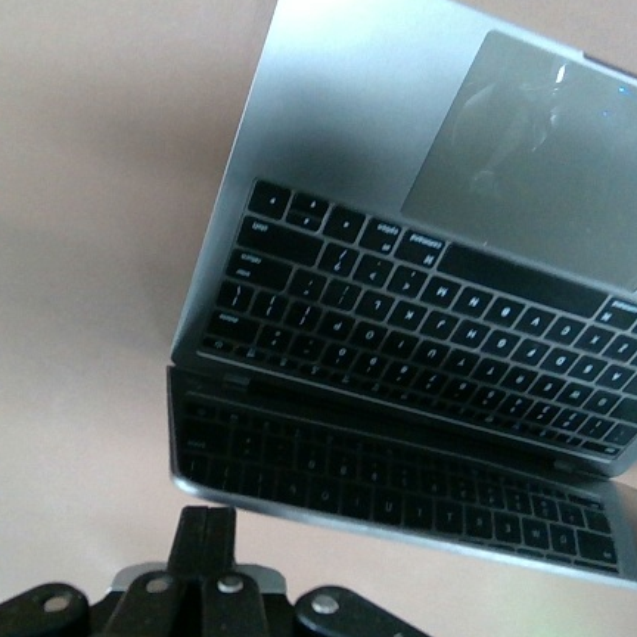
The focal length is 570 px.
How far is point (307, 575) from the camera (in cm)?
43.7
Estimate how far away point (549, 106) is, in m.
0.25
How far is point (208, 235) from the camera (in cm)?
28.3
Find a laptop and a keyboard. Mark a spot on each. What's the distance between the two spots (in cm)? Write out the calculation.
Laptop: at (443, 326), depth ≈ 30.9 cm
Keyboard: at (338, 297), depth ≈ 29.9 cm
Difference across the image ≈ 6.0 cm
Depth difference = 30.9 − 29.9 = 1.0 cm
Distance = √(difference across the image² + depth difference²) = √(6.0² + 1.0²) = 6.1 cm
